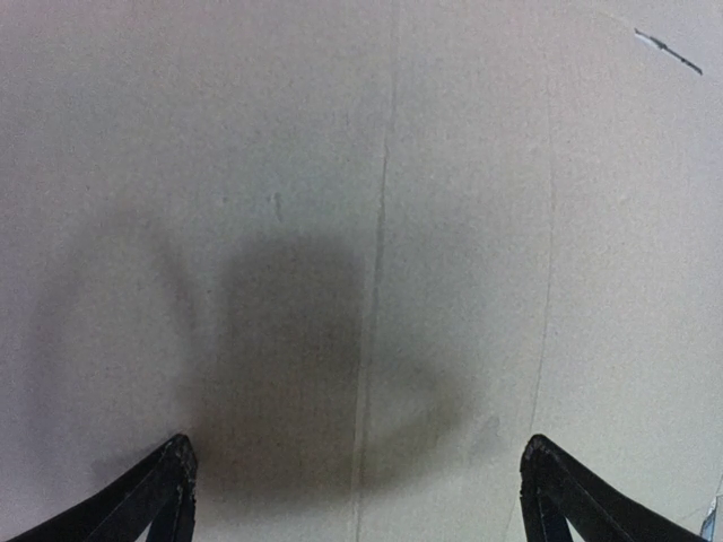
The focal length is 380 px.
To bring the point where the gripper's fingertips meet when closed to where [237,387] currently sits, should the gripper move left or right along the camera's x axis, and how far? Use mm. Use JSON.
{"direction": "left", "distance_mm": 33}

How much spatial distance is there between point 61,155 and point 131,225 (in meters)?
0.034

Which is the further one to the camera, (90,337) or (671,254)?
(671,254)

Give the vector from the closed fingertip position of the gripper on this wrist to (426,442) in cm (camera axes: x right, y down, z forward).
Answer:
(2.1, 0.2, 1.7)

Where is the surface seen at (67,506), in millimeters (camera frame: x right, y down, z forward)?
(-98, 81, 86)

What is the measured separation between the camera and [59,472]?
0.281 ft

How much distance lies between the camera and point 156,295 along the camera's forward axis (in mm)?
94

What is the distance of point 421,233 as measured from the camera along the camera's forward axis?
10.8 cm

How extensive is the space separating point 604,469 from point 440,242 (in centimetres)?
12.9

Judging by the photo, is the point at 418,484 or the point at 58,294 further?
the point at 418,484

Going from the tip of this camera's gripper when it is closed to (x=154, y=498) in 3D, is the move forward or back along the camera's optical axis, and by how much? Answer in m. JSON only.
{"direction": "back", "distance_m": 0.024}

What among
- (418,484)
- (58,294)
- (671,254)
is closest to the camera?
(58,294)

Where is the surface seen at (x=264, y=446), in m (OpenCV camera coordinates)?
(-0.027, 0.052, 0.100)

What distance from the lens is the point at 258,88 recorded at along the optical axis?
0.099 metres

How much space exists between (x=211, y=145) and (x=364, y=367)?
7.5 centimetres

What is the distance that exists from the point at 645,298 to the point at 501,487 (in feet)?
0.316

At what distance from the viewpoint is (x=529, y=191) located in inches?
4.57

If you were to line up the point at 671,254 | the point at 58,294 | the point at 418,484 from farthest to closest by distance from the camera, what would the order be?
the point at 671,254 > the point at 418,484 > the point at 58,294

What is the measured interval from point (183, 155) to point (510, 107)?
0.103 metres

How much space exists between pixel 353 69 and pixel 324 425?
0.341 feet

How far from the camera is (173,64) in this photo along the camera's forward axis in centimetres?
9.3

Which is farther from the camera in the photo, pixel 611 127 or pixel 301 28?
pixel 611 127

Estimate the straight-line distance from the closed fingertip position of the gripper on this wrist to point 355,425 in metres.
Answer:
0.014

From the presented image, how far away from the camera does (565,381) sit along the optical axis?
12.1cm

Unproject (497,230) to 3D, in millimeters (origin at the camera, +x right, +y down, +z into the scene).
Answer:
(43, -11, 114)

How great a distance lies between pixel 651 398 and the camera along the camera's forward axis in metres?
0.134

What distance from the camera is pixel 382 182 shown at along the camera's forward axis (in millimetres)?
106
